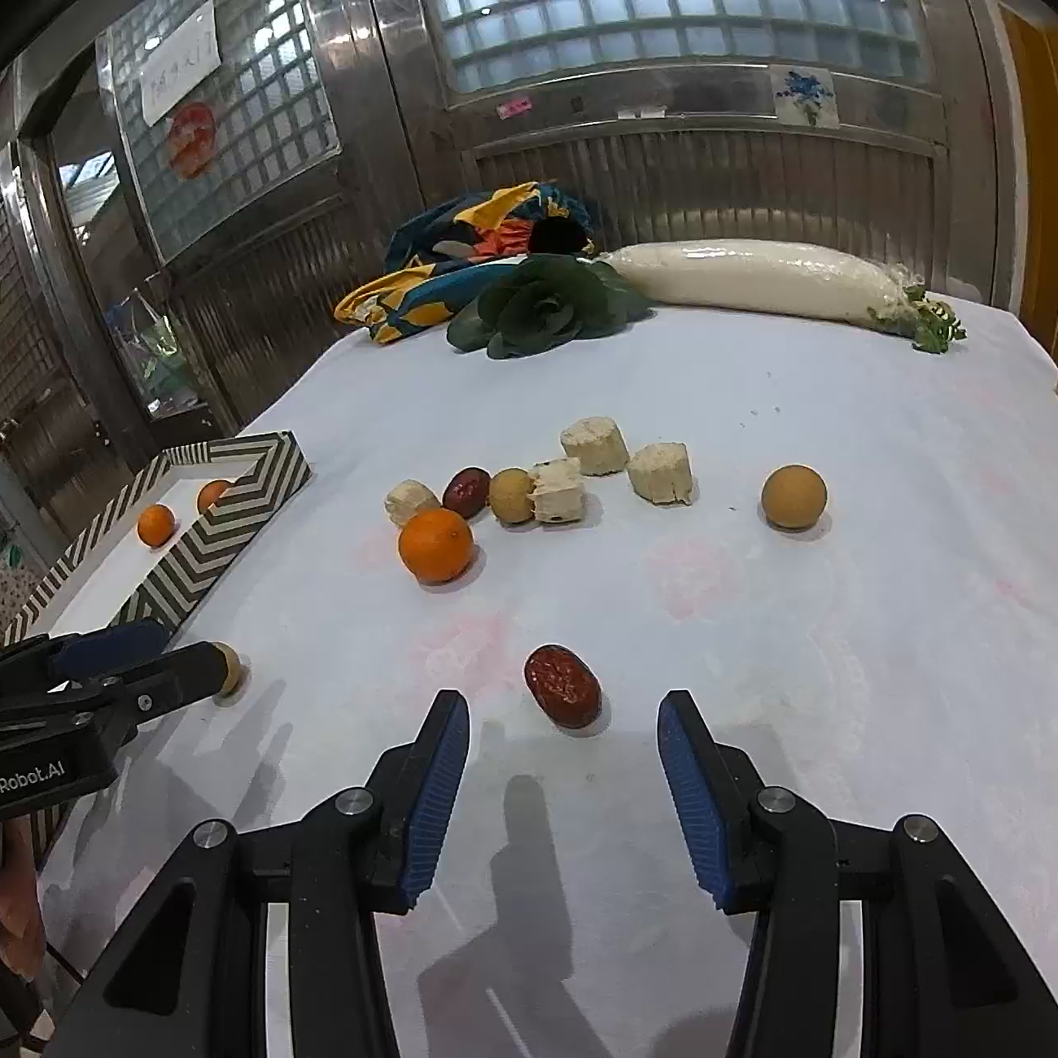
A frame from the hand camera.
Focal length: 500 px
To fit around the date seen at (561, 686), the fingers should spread 0.020 meters.
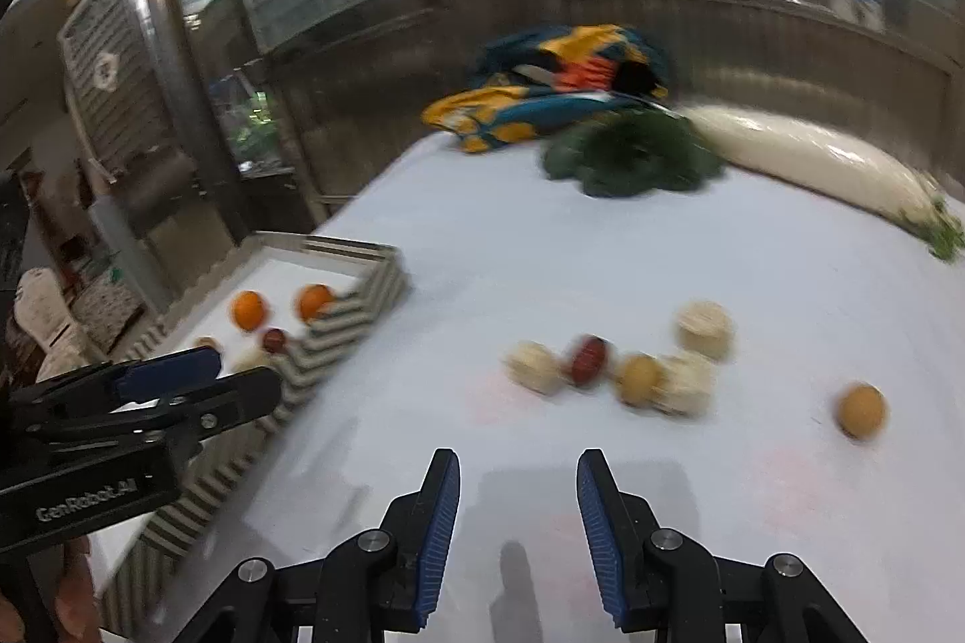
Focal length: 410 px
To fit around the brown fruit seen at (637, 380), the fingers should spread 0.023 meters.
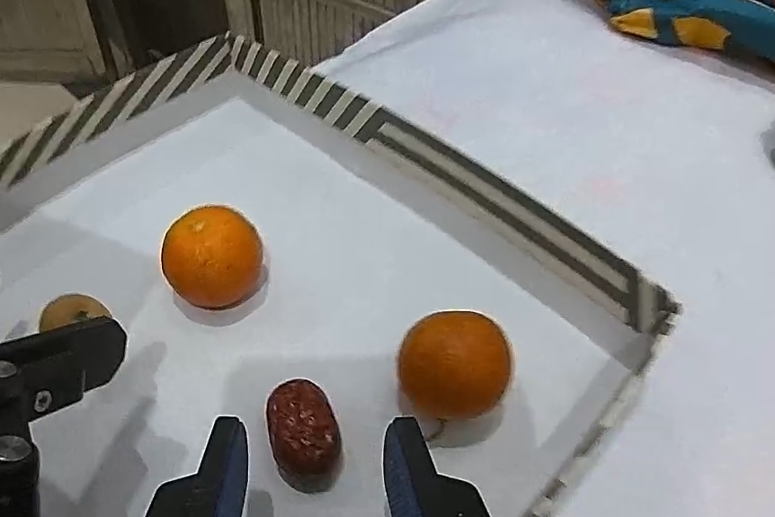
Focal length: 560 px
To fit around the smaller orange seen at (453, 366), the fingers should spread 0.033 meters.
